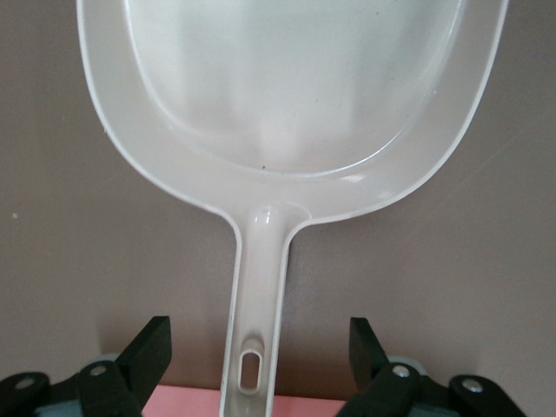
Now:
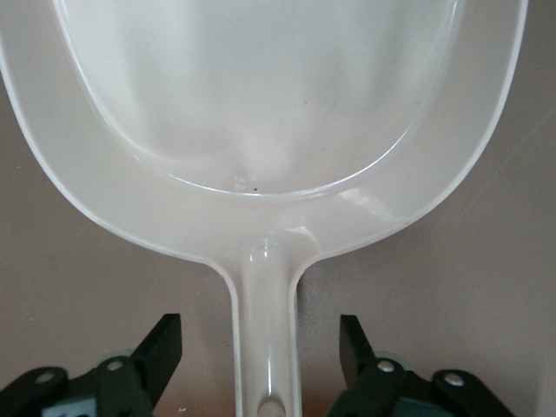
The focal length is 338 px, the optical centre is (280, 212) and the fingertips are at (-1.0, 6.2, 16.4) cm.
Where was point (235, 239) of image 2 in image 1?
[245, 202]
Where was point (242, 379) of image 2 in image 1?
[235, 312]
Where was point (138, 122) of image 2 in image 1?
[175, 97]
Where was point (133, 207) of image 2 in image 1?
[167, 162]
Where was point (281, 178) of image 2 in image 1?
[286, 161]
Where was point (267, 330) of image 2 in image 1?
[260, 280]
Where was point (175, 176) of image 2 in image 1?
[200, 147]
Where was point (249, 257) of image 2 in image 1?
[255, 218]
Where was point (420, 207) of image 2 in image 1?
[394, 194]
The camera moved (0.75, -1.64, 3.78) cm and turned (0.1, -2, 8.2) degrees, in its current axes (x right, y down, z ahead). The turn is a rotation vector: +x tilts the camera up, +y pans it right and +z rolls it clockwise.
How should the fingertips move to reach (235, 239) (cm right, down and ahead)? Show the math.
In image 1: (245, 202)
Lens distortion: small
Without the rotation = (245, 202) rotated by (-0.1, 2, -8.2) degrees = (256, 207)
Parallax in y = 207 - 239 = -32 px
Pixels from centre = 207 - 212 = -5 px
Depth = (focal length * move down - pixels from centre * move ahead) / parallax = (338 * (-1.64) - (-5) * 3.78) / (-32) = (-554.32 - (-18.9)) / (-32) = -535.42 / (-32) = 16.7 cm
Right of the camera = (x - centre x) * depth / focal length = (235 - 280) * 16.7 / 338 = -2.2 cm
Down from the camera = (y - centre y) * depth / focal length = (239 - 212) * 16.7 / 338 = 1.3 cm
From the fingertips = (right, down, depth) - fingertips = (-2.2, 1.3, 16.7) - (-1.0, 6.2, 16.4) = (-1.2, -4.9, 0.3) cm
Is that point where the fingertips would close? no
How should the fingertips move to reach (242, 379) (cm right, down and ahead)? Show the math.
In image 1: (235, 312)
Lens distortion: small
Without the rotation = (235, 312) rotated by (-0.1, 2, -8.2) degrees = (262, 317)
Parallax in y = 317 - 379 = -62 px
Pixels from centre = 317 - 212 = 105 px
Depth = (focal length * move down - pixels from centre * move ahead) / parallax = (338 * (-1.64) - 105 * 3.78) / (-62) = (-554.32 - 396.9) / (-62) = -951.22 / (-62) = 15.3 cm
Right of the camera = (x - centre x) * depth / focal length = (242 - 280) * 15.3 / 338 = -1.7 cm
Down from the camera = (y - centre y) * depth / focal length = (379 - 212) * 15.3 / 338 = 7.6 cm
From the fingertips = (right, down, depth) - fingertips = (-1.7, 7.6, 15.3) - (-1.0, 6.2, 16.4) = (-0.7, 1.4, -1.1) cm
Is that point where the fingertips would close? maybe
